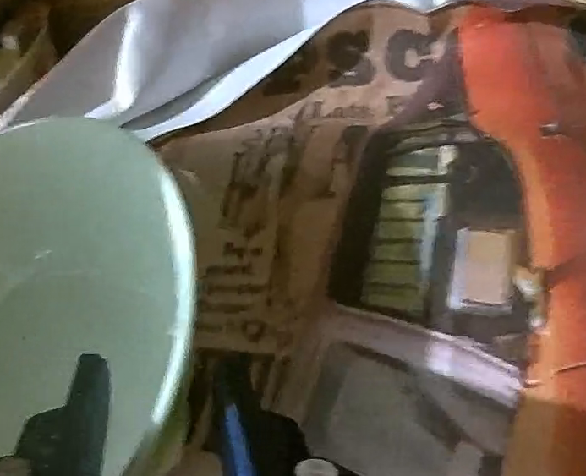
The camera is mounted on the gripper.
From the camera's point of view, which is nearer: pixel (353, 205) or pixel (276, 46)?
pixel (353, 205)
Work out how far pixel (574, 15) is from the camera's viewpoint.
about 18.9 cm
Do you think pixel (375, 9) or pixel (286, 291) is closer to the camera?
pixel (286, 291)
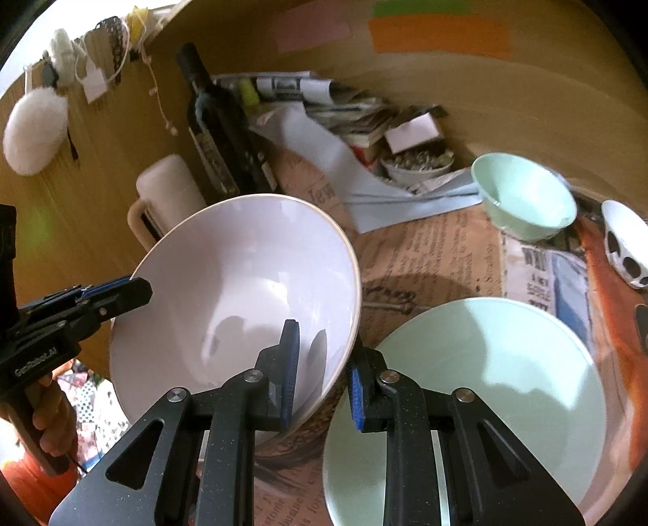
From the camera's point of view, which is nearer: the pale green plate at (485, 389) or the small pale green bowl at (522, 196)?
the pale green plate
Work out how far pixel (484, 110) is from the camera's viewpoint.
about 24.2 cm
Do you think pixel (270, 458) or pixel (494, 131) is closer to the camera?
pixel (270, 458)
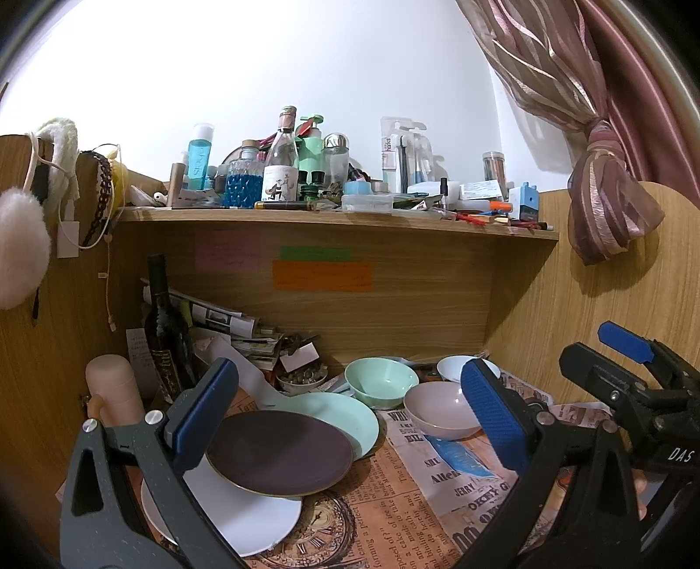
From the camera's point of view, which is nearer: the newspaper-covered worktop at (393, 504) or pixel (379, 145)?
the newspaper-covered worktop at (393, 504)
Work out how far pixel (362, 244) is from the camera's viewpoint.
about 55.9 cm
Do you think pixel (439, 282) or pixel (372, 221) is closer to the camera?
pixel (372, 221)
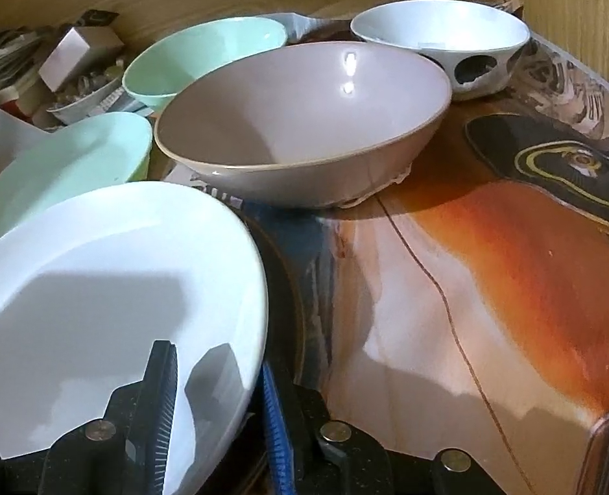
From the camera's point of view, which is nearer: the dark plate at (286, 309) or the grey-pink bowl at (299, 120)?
the dark plate
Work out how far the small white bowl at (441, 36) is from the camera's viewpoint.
about 31.5 cm
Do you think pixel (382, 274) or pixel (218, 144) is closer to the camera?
pixel (382, 274)
